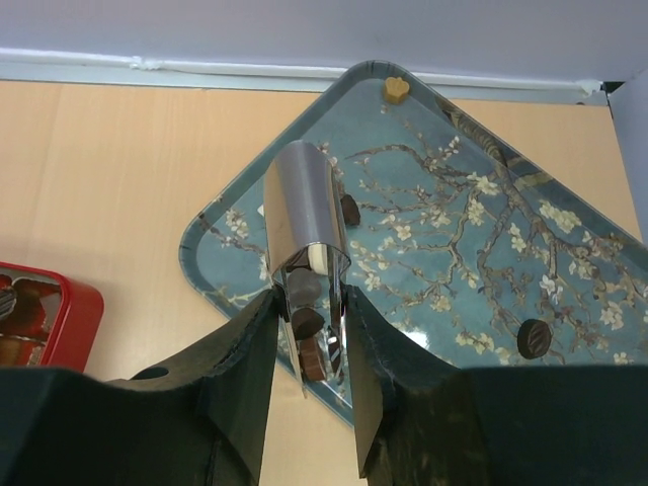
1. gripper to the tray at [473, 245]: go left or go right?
Right
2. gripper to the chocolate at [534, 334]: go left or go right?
Right
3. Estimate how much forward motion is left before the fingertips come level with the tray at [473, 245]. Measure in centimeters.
16.3cm
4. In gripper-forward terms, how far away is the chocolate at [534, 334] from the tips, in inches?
3.2in
